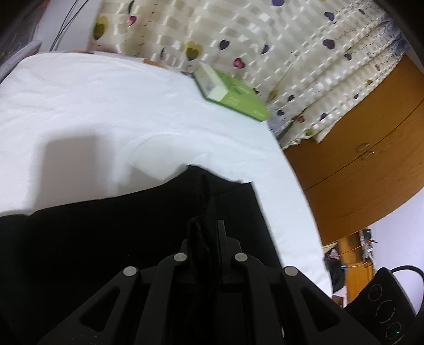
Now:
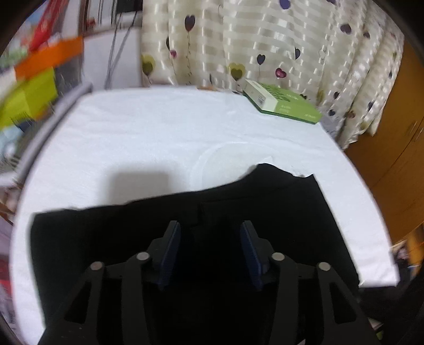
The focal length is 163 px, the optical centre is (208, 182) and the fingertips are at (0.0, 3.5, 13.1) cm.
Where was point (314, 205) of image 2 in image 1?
[248, 215]
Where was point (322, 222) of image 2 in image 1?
[256, 235]
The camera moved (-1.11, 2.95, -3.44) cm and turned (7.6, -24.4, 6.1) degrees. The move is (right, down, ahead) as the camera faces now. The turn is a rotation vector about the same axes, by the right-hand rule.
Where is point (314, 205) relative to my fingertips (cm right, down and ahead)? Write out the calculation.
Same point in image 1: (248, 215)
Lens distortion: large, but it has little effect on this depth
Corrected for the turn = (248, 215) rotated by (-7.6, 24.4, -6.1) degrees = (346, 240)
Disparity in y = 240 - 205 = 35 px
Pixels from centre = 240 - 182 = 58 px
Depth = (focal length * move down - pixels from centre * move ahead) / disparity = (163 * 2.95 - 58 * (-3.44)) / 35 = (480.85 - (-199.52)) / 35 = 680.37 / 35 = 19.4 cm
Right of the camera ~ 14.9 cm
Down from the camera ~ 3.2 cm
From the fingertips = (right, down, depth) - fingertips = (14.9, 3.2, 19.4) - (0.0, 3.5, 13.1) = (14.9, -0.3, 6.3) cm
Between the fingers? no
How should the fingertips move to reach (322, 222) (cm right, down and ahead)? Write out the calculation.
Same point in image 1: (256, 235)
Lens distortion: too large to triangulate
Estimated depth ~ 18.8 cm
Right of the camera ~ 16.4 cm
Down from the camera ~ 5.7 cm
From the fingertips = (right, down, depth) - fingertips = (16.4, 5.7, 18.8) - (0.0, 3.5, 13.1) = (16.4, 2.2, 5.7) cm
Between the fingers? no
